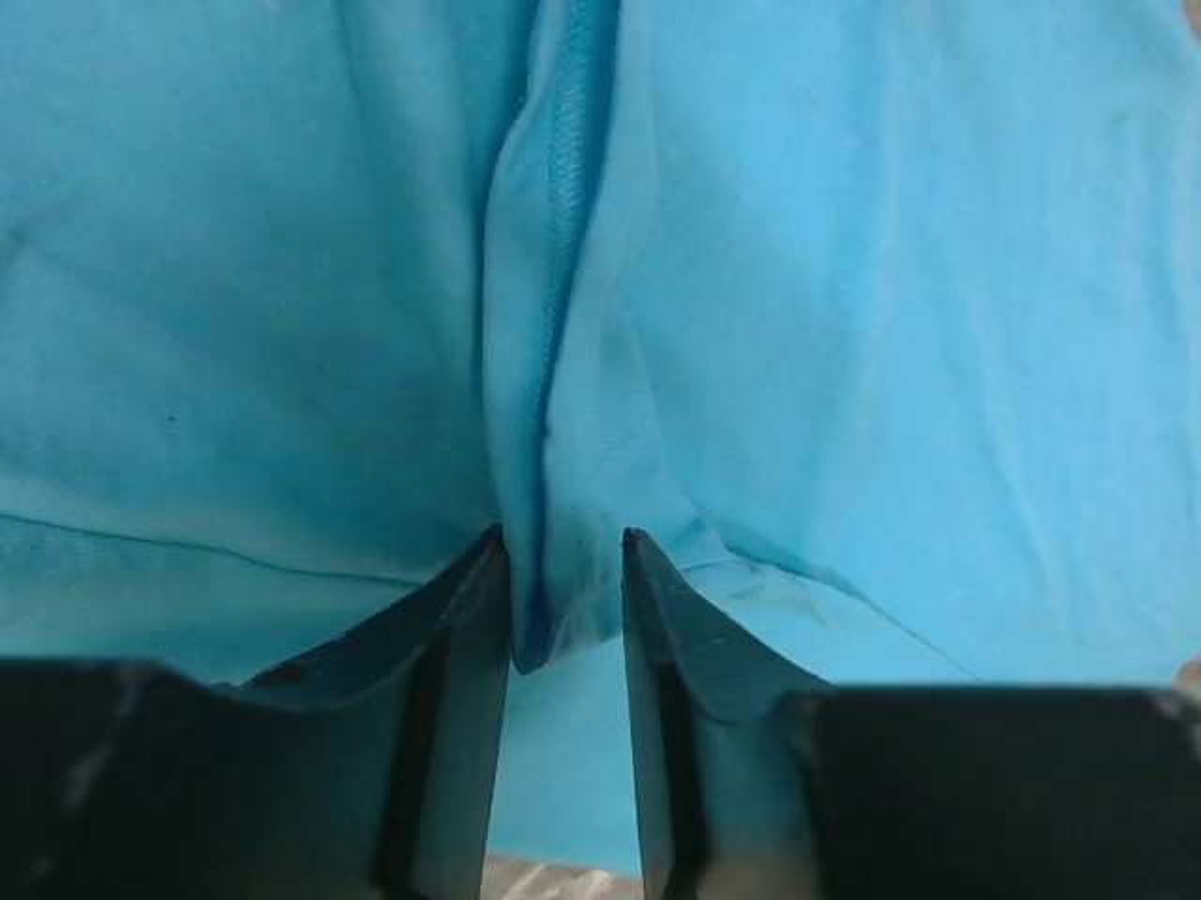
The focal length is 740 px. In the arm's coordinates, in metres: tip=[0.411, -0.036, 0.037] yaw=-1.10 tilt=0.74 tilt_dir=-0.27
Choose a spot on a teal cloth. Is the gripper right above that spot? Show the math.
Teal cloth: pixel (807, 289)
Where the gripper would land: (548, 525)
Gap right in the picture ≈ 0.080 m
Gap up in the picture ≈ 0.042 m
Picture right, in the arm's axes = (cos(yaw), sin(yaw)) = (cos(-1.10), sin(-1.10)) = (0.454, -0.891)
Picture up, in the arm's axes = (-sin(yaw), cos(yaw)) = (0.891, 0.454)
Move = gap right × picture right + gap up × picture up = 0.080 × (0.454, -0.891) + 0.042 × (0.891, 0.454) = (0.074, -0.052) m
Target = tip + move = (0.411, -0.036) + (0.074, -0.052) = (0.485, -0.088) m
Distance to move = √(0.074² + (-0.052)²) = 0.090 m
Lined up (within 0.02 m)? 0.090 ≥ 0.02, so no
